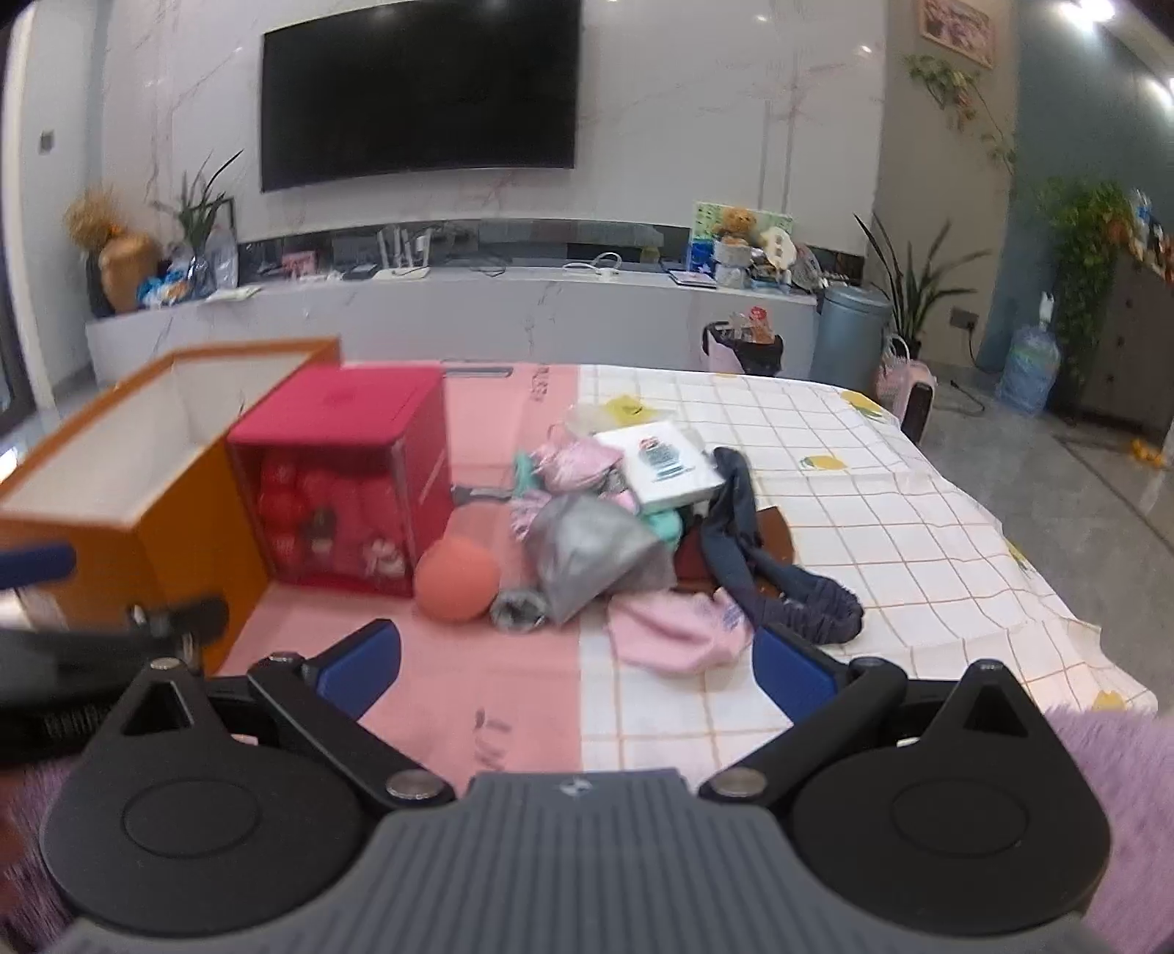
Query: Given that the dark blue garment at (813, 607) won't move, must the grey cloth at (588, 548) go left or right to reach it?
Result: right
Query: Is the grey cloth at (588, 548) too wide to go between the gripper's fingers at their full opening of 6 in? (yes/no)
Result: no
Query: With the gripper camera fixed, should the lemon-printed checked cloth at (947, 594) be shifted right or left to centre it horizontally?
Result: left
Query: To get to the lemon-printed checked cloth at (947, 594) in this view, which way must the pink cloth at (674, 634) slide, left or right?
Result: right
